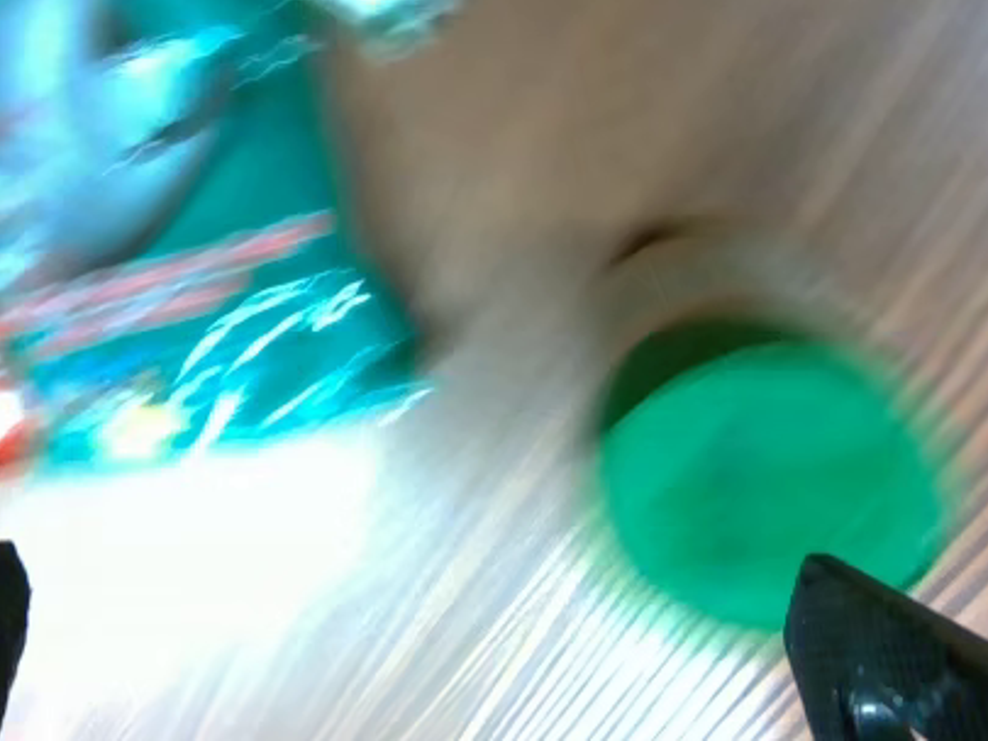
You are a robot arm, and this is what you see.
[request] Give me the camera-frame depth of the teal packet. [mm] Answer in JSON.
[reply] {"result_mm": 212}
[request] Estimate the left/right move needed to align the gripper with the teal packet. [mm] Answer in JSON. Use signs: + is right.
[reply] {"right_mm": -89}
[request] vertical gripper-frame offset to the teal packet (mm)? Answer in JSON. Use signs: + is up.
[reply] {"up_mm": 40}
